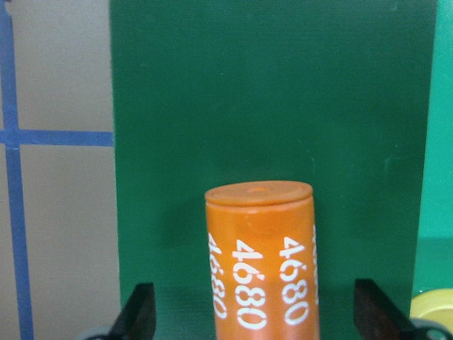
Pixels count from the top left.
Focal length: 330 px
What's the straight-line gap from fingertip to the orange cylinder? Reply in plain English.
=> Measured from the fingertips, the orange cylinder is 4.9 cm away.
